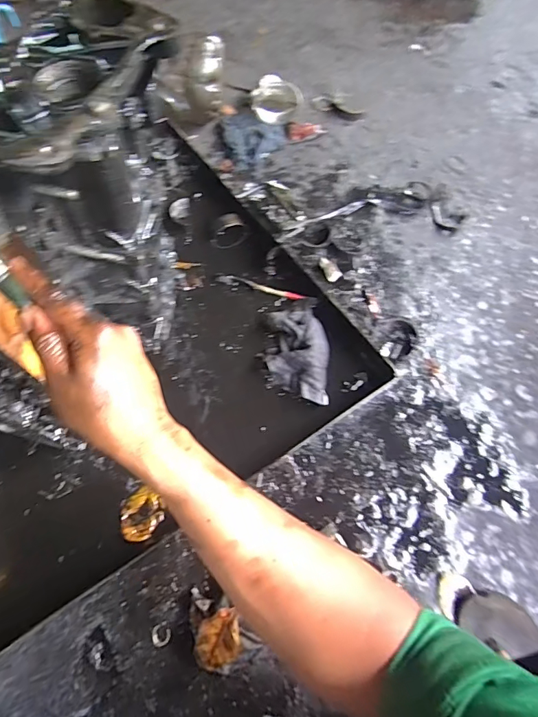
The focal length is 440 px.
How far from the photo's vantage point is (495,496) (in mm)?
688

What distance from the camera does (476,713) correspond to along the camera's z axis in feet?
0.841

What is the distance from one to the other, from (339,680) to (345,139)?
37.77 inches

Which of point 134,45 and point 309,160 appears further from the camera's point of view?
point 309,160

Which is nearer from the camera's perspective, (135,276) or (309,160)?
(135,276)

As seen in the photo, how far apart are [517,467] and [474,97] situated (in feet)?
2.807

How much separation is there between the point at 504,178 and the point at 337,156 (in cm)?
34.4

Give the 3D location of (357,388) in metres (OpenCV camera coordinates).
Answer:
(0.134, 0.043, 0.725)

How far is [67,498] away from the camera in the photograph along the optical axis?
635 millimetres

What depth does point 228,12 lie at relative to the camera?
1095mm

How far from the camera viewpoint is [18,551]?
600 millimetres

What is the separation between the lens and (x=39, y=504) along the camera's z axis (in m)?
0.619

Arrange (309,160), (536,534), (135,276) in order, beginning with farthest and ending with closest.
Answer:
(309,160) > (536,534) > (135,276)

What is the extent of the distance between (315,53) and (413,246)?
606 millimetres

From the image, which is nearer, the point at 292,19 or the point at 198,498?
the point at 198,498

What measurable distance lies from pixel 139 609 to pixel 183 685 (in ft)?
0.325

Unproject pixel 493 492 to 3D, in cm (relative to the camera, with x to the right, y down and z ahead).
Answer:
(31.4, 18.6, 69.0)

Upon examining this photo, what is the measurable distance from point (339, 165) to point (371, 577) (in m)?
0.822

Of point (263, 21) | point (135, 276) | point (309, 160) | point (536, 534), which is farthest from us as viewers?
point (263, 21)

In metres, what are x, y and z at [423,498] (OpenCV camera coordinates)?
(0.215, 0.197, 0.680)

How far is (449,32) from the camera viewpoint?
116.3 cm

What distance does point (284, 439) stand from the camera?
69.0 cm

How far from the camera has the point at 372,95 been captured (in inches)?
40.67
